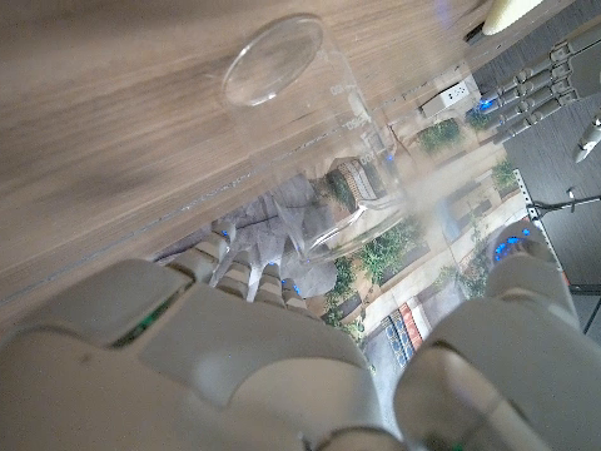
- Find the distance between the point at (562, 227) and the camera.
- ~218.7cm
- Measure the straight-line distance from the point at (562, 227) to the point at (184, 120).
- ~292.1cm
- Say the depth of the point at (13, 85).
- ~8.1cm
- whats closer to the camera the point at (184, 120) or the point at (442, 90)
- the point at (184, 120)
